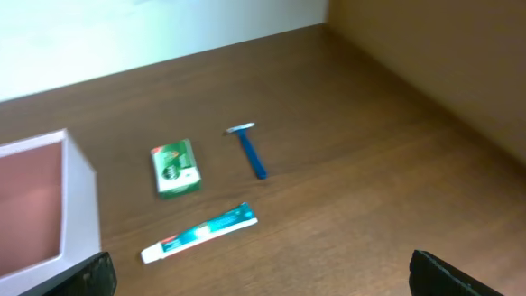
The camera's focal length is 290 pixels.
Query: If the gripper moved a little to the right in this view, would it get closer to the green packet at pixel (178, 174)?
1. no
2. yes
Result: 1.
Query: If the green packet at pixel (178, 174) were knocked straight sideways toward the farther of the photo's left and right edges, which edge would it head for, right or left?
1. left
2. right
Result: 2.
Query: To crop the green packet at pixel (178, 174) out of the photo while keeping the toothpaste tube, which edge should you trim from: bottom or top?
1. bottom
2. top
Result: 2.
